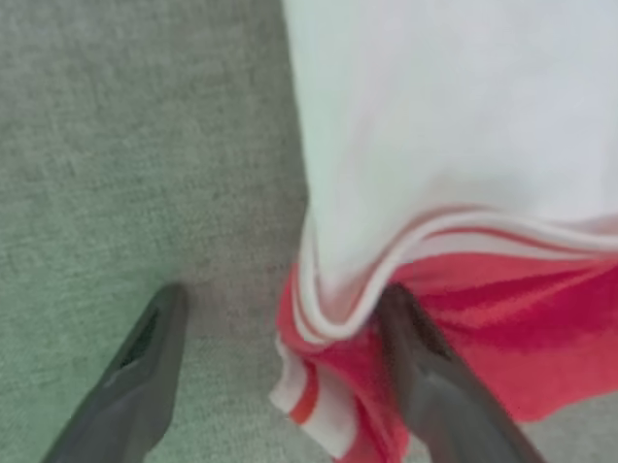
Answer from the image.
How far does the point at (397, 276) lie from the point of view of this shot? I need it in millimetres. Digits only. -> 105
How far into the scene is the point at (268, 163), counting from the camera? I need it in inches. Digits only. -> 4.2
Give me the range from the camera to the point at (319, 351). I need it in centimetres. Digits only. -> 10.4
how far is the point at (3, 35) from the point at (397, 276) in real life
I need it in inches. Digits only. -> 3.9
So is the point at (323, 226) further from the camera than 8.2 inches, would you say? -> nope
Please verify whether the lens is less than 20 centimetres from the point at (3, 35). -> yep
